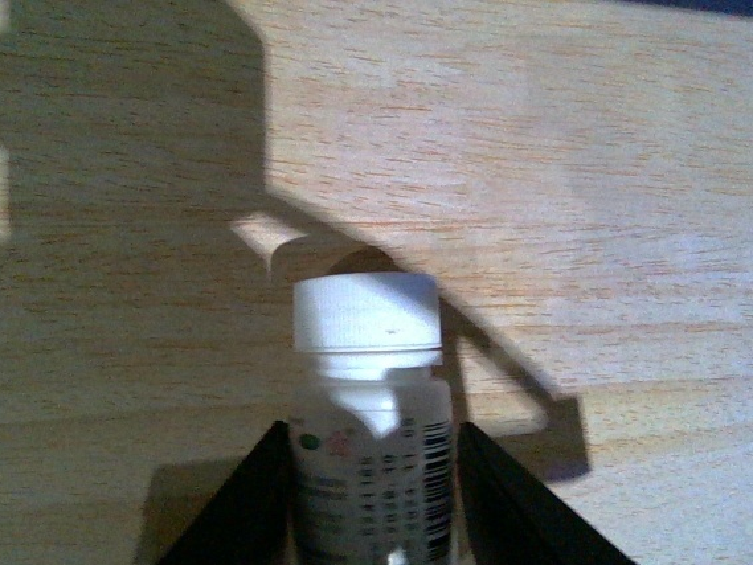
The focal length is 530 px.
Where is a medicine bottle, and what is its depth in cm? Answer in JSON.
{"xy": [372, 430], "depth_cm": 8.3}
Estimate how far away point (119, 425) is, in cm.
10.5
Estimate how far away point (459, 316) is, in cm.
11.7
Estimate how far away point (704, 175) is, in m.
0.128
